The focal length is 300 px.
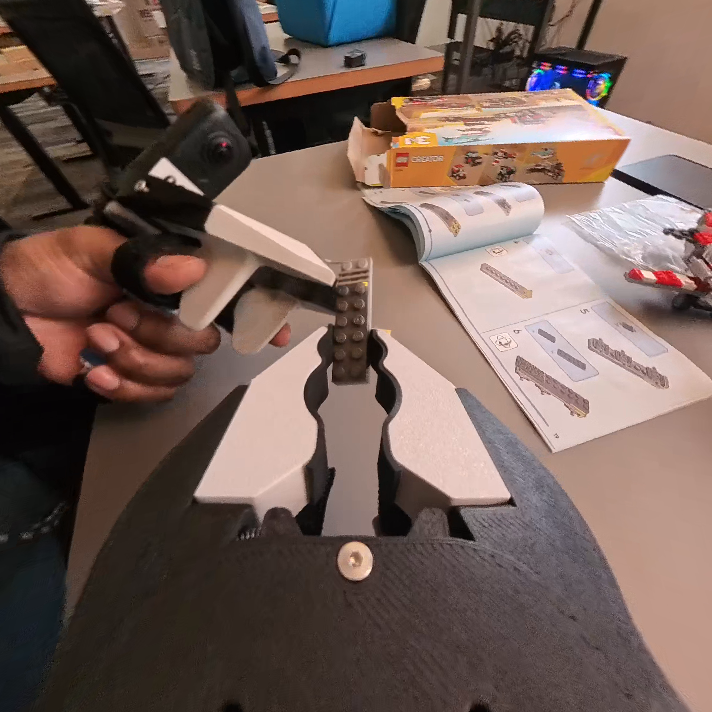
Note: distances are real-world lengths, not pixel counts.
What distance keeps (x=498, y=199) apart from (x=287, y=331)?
235 millimetres

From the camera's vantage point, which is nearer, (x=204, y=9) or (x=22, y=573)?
(x=22, y=573)

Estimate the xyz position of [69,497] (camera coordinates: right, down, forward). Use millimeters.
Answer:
(-179, 88, 186)

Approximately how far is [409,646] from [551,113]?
540 mm

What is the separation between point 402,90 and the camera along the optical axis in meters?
0.938

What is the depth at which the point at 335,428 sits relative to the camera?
0.197 meters

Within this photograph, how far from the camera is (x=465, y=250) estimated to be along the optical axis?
292 millimetres

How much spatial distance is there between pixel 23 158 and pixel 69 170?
0.771 meters

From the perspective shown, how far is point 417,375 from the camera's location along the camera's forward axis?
0.101 meters

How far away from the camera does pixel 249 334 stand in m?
0.178

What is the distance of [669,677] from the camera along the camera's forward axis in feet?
0.405

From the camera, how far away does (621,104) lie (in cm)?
212.5

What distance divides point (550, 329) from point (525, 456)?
0.200 metres

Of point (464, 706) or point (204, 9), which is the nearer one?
point (464, 706)

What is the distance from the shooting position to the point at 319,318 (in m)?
0.258

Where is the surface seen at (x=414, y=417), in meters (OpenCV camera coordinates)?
(0.017, 0.017, 0.085)

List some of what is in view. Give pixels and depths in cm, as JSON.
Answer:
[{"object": "grey plate", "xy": [352, 327], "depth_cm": 13.7}]

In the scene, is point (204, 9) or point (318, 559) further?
point (204, 9)
